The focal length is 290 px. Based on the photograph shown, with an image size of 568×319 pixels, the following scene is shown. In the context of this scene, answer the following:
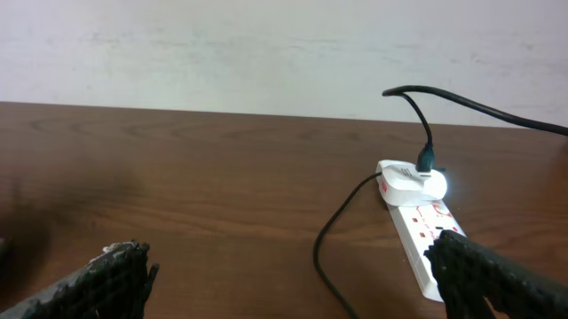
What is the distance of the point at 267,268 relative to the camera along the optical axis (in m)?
0.285

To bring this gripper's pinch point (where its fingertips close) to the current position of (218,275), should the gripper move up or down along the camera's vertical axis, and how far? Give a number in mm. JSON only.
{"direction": "down", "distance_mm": 78}

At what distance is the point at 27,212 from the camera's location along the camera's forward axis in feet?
1.131

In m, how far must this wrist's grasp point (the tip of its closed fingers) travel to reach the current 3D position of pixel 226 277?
0.203

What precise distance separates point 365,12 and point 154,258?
19.52 inches

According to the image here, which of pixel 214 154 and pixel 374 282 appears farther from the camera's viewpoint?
pixel 214 154

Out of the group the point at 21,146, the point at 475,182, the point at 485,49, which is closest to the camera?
the point at 475,182

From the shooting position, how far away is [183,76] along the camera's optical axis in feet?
1.881

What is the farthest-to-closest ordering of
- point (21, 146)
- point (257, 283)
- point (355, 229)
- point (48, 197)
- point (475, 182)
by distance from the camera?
point (21, 146), point (475, 182), point (48, 197), point (355, 229), point (257, 283)

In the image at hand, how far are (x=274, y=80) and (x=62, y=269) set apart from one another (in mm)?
439

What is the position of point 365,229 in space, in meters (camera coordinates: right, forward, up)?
(0.097, 0.334, -0.082)

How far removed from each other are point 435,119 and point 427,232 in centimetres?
36.8

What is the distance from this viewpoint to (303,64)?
549 millimetres

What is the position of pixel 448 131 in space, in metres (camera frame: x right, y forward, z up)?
(0.329, 0.563, 0.053)

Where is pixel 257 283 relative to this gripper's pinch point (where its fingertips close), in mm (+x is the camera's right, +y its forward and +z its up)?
(-22, 175, -83)

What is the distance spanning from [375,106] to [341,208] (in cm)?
30.2

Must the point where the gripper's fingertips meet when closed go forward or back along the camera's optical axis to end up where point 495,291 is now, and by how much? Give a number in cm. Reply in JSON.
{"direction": "back", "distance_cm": 2.9}

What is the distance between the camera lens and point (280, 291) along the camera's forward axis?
0.866ft

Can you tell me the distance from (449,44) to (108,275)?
61.1 cm

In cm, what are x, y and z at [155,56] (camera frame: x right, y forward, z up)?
(-24.4, 55.6, 19.9)

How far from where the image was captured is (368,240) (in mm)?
318

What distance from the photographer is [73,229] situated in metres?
0.323

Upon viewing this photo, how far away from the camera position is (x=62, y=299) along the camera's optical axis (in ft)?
0.208

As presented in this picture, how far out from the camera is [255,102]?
1.944 feet

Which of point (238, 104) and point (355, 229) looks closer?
point (355, 229)

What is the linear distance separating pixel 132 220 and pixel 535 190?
53.8 cm

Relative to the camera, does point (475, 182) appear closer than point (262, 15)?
Yes
